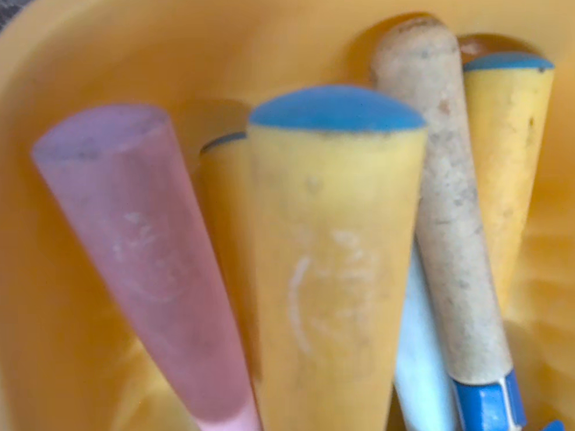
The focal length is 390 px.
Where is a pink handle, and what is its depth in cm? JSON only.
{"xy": [108, 159], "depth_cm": 7.2}
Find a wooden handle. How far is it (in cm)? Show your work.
Location: (418, 67)
Endpoints: (409, 21), (470, 385)
Size in the image = √((470 − 409)² + (385 − 21)²) = 369 px
Real size ≈ 9.0 cm
Distance = focal length × real size ÷ size in the image = 390 × 9.0 ÷ 369 = 9.5 cm
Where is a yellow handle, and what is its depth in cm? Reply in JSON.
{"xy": [507, 79], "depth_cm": 9.8}
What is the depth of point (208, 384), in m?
0.101
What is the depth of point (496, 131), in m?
0.102
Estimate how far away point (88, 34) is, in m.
0.076
